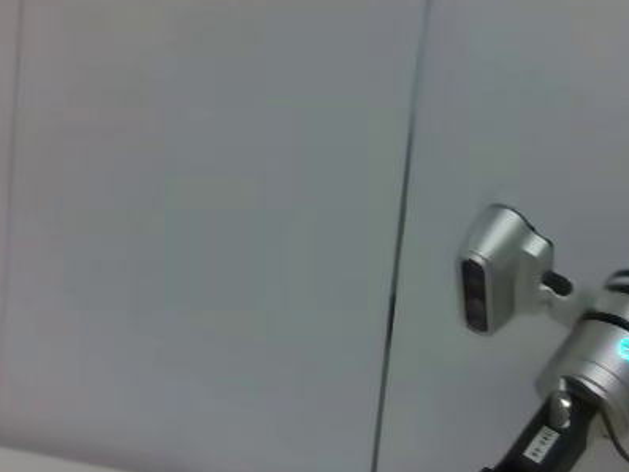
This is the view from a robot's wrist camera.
**Question:** i need the depth for the spot at pixel [194, 154]
Use a full sentence.
**Answer:** The spot at pixel [194, 154] lies at roughly 85.4 centimeters from the camera.

**Question:** Where in the image do you see a pale wall, and how far from the camera (in cm)? It may not be in the frame, in which case answer 'unknown'.
**Answer:** [156, 192], 86.3 centimeters

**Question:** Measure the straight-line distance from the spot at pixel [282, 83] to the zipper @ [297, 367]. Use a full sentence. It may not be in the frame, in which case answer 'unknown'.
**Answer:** unknown

